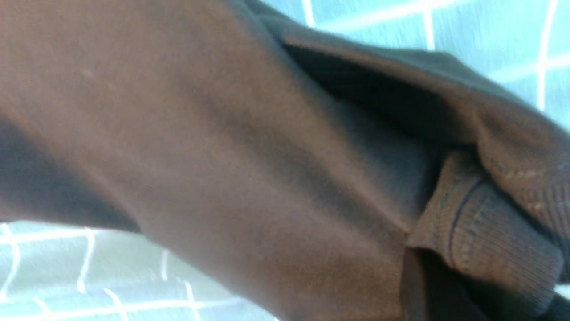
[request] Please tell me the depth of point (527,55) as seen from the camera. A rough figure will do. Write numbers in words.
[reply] eighteen centimetres
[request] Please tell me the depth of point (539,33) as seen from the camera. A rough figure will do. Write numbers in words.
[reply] seventeen centimetres
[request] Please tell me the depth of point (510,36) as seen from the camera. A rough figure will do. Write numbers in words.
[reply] seventeen centimetres
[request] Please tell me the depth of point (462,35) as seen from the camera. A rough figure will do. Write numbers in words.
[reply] seventeen centimetres
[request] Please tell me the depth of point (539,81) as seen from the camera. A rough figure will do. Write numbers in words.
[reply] eighteen centimetres
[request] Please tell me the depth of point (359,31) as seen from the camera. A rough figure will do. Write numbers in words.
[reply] eighteen centimetres
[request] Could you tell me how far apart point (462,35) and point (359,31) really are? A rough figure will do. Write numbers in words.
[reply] four centimetres
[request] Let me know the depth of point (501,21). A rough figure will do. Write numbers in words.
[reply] seventeen centimetres
